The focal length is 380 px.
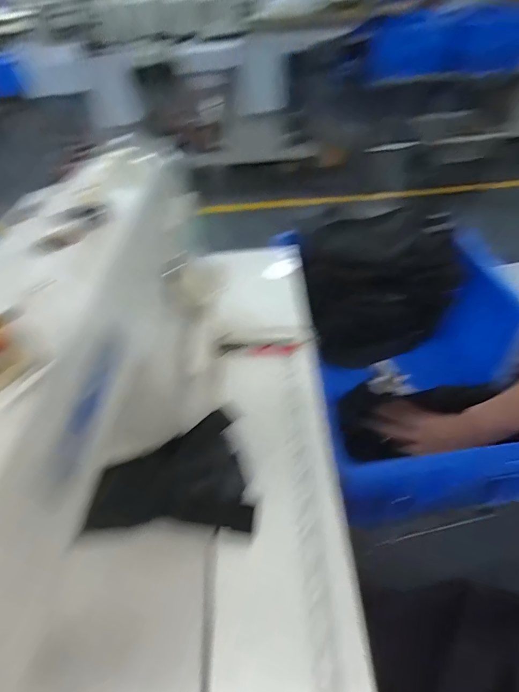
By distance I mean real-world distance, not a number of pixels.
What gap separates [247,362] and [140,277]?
0.180 metres

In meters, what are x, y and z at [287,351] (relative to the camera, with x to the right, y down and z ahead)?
(0.035, 0.007, 0.470)

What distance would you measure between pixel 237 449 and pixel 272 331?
177 mm

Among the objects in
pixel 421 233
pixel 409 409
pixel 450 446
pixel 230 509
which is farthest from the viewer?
pixel 421 233

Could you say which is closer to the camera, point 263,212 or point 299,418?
point 299,418

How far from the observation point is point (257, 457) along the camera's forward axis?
0.371 meters

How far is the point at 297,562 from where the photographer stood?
30.8cm

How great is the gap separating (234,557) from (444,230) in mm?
610

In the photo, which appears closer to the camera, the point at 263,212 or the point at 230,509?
the point at 230,509

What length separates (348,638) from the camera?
0.274 m

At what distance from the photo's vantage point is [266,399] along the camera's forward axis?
426 millimetres

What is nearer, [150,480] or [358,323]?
[150,480]

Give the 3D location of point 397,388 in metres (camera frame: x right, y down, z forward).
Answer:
(0.261, 0.081, 0.719)

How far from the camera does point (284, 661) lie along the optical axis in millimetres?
268

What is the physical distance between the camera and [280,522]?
1.081 feet

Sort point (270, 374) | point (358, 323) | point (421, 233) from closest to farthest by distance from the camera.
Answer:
point (270, 374) < point (421, 233) < point (358, 323)

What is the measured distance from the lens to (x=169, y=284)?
1.197 ft

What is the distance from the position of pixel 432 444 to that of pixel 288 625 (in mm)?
350

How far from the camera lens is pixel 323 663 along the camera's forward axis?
0.871 feet

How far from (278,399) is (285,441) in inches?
2.10

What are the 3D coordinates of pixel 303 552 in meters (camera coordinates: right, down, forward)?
(0.036, 0.170, 0.313)

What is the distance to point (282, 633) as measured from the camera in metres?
0.279

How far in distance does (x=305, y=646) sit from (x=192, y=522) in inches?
4.90
